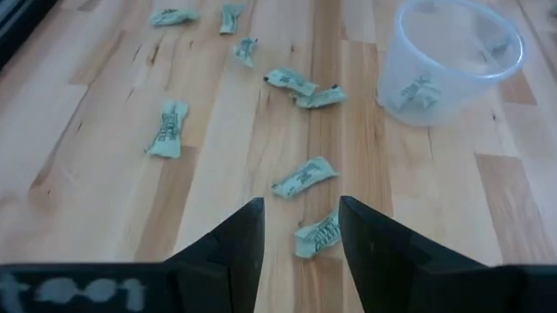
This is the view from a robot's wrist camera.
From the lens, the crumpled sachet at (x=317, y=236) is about 22 centimetres away.
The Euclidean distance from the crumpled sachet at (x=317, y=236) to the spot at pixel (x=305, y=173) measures 5 centimetres.
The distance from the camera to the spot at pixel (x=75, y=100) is 28 centimetres.
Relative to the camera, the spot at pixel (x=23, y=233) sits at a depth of 22 centimetres.
